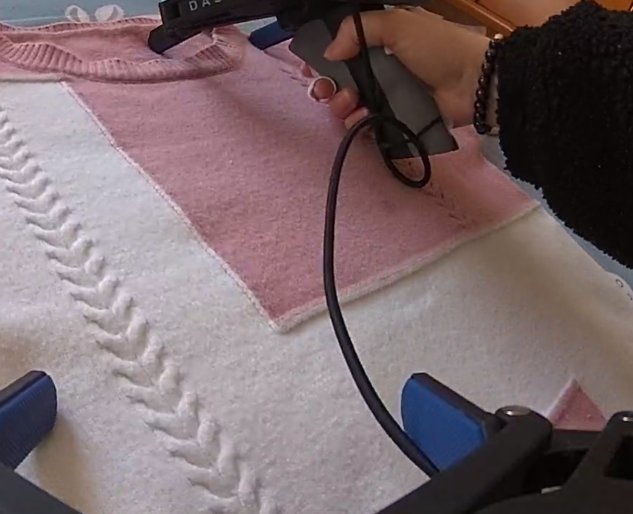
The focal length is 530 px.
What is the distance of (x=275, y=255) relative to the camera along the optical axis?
0.749ft

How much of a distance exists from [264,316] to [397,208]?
13.1 centimetres

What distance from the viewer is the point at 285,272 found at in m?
0.221

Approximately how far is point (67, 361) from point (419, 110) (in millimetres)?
235

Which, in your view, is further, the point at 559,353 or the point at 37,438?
the point at 559,353

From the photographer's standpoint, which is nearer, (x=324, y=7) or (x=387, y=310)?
(x=387, y=310)

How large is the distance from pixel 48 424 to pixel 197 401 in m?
0.049

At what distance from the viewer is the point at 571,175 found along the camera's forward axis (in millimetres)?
236

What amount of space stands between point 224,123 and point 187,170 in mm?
58

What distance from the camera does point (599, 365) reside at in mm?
281

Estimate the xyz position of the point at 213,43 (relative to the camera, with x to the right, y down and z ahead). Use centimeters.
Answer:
(-7.3, -16.1, 37.2)

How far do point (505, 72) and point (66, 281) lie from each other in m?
0.232

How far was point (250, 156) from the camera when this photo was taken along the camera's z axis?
279 mm

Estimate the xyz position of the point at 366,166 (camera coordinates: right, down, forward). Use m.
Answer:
(0.031, -0.055, 0.321)

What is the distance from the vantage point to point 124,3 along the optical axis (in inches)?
15.55

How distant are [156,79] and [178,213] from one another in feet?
0.441

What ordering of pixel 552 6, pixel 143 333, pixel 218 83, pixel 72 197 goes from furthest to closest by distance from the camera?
pixel 552 6, pixel 218 83, pixel 72 197, pixel 143 333

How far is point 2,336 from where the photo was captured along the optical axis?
0.142 metres

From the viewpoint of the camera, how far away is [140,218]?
21.0 centimetres

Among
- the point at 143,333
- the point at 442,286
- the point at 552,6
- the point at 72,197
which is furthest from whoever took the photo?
the point at 552,6

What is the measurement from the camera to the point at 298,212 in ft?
0.850

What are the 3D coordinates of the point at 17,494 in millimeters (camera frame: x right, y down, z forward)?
(-40, 34, 60)
